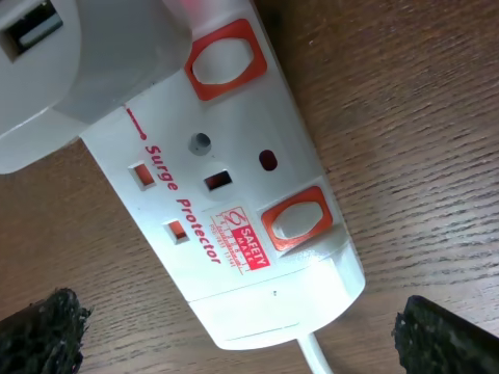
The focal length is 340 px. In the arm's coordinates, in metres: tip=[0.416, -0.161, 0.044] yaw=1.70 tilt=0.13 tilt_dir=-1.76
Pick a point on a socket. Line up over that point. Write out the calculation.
Socket: at (225, 197)
Where the gripper would land: (251, 261)
Gap right in the image ≈ -0.009 m
Gap up in the image ≈ 0.024 m
Image right, in the arm's axes = (cos(yaw), sin(yaw)) = (cos(1.70), sin(1.70)) = (-0.129, 0.992)
Image up, in the arm's axes = (-sin(yaw), cos(yaw)) = (-0.992, -0.129)
Move = gap right × image right + gap up × image up = -0.009 × (-0.129, 0.992) + 0.024 × (-0.992, -0.129) = (-0.023, -0.012) m
New position = tip + move = (0.416, -0.161) + (-0.023, -0.012) = (0.393, -0.173) m
Length of the move = √((-0.023)² + (-0.012)²) = 0.026 m
Lined up before moving (within 0.02 m)? 0.026 ≥ 0.02, so no
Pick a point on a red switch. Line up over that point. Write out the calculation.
Red switch: at (293, 219)
Where the gripper would land: (251, 261)
Gap right in the image ≈ 0.013 m
Gap up in the image ≈ 0.016 m
Image right, in the arm's axes = (cos(yaw), sin(yaw)) = (cos(1.70), sin(1.70)) = (-0.129, 0.992)
Image up, in the arm's axes = (-sin(yaw), cos(yaw)) = (-0.992, -0.129)
Move = gap right × image right + gap up × image up = 0.013 × (-0.129, 0.992) + 0.016 × (-0.992, -0.129) = (-0.018, 0.011) m
New position = tip + move = (0.416, -0.161) + (-0.018, 0.011) = (0.398, -0.150) m
Length of the move = √((-0.018)² + 0.011²) = 0.021 m
Lined up before moving (within 0.02 m)? 0.021 ≥ 0.02, so no
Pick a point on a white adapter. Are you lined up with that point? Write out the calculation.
White adapter: at (28, 72)
Where the gripper would land: (251, 261)
Gap right in the image ≈ -0.041 m
Gap up in the image ≈ 0.064 m
Image right, in the arm's axes = (cos(yaw), sin(yaw)) = (cos(1.70), sin(1.70)) = (-0.129, 0.992)
Image up, in the arm's axes = (-sin(yaw), cos(yaw)) = (-0.992, -0.129)
Move = gap right × image right + gap up × image up = -0.041 × (-0.129, 0.992) + 0.064 × (-0.992, -0.129) = (-0.058, -0.049) m
New position = tip + move = (0.416, -0.161) + (-0.058, -0.049) = (0.358, -0.210) m
Length of the move = √((-0.058)² + (-0.049)²) = 0.076 m
Lined up (within 0.02 m)? 0.076 ≥ 0.02, so no
